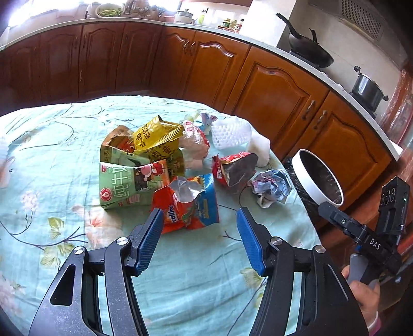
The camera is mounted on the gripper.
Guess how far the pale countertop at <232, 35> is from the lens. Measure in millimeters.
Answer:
I'd say 644 mm.
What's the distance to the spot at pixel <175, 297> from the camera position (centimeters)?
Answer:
The spot at pixel <175, 297> sits about 12.0 cm away.
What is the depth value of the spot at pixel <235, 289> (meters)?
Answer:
Maybe 0.139 m.
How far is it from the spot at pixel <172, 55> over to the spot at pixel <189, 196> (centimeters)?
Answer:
I'd say 129.3 cm.
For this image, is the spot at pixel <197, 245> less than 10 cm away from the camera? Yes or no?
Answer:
no
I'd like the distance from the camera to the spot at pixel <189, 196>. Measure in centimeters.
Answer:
It's about 15.9 cm away.
